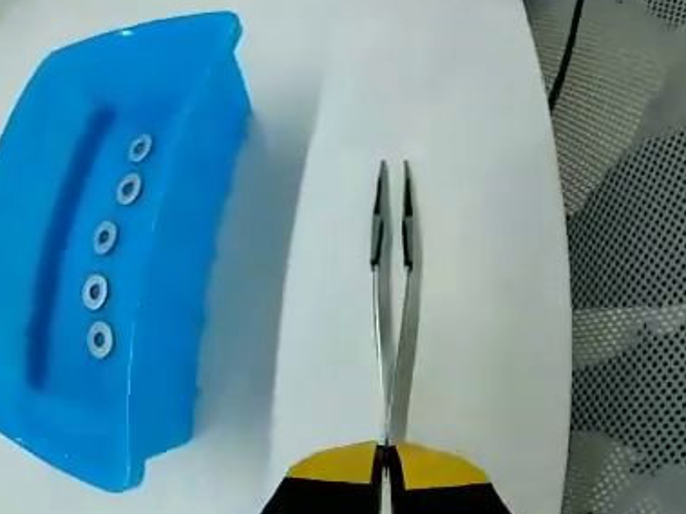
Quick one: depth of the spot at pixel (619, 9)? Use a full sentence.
The distance from the camera to the spot at pixel (619, 9) comes out to 14.8 cm.

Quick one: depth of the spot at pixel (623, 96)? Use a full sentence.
The distance from the camera to the spot at pixel (623, 96) comes out to 15.8 cm.

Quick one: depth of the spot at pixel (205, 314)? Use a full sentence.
The distance from the camera to the spot at pixel (205, 314) comes out to 14.4 cm.

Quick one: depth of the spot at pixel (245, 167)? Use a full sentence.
The distance from the camera to the spot at pixel (245, 167) comes out to 16.1 cm.

